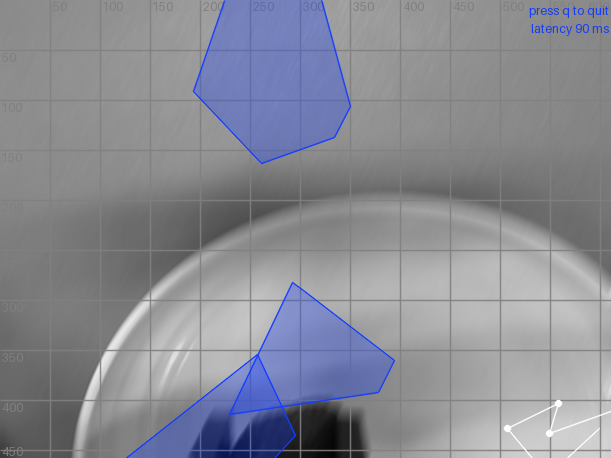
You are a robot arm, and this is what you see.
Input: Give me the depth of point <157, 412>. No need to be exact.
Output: approximately 17 centimeters
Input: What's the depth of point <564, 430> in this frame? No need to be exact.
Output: approximately 18 centimeters
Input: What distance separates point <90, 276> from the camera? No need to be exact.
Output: approximately 18 centimeters
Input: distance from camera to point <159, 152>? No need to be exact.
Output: approximately 17 centimeters
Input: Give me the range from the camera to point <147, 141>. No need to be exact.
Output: approximately 17 centimeters
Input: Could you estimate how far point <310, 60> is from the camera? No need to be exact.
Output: approximately 16 centimeters
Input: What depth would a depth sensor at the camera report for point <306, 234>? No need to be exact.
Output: approximately 16 centimeters
